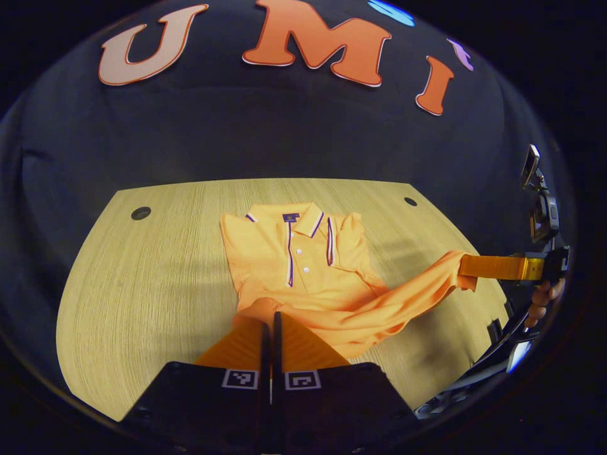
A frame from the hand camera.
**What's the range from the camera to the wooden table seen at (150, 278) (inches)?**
Approx. 11.2 inches.

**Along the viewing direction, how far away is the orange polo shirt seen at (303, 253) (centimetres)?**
Approx. 39.3 centimetres.

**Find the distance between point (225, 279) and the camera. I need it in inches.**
Approx. 12.8 inches.

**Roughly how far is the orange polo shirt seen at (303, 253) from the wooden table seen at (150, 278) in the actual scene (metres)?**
Approx. 0.304 metres.

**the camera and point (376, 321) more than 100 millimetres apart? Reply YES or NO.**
YES.

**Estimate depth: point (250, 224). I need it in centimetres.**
Approx. 42.8 centimetres.

